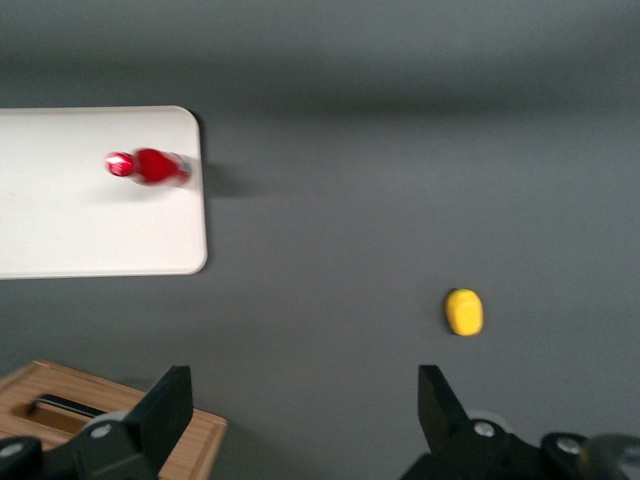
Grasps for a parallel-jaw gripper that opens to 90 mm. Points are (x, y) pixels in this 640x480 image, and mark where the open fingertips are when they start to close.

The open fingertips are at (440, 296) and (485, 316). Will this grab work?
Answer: Yes

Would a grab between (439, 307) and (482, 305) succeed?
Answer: Yes

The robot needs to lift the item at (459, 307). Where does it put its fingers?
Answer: [[439, 314], [484, 303]]

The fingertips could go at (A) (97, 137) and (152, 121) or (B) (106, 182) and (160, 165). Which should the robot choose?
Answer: B

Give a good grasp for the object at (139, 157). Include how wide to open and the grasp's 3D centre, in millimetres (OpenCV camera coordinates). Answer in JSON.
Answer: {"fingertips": [[137, 187], [140, 146]], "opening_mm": 50, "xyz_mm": [-228, -90, 470]}

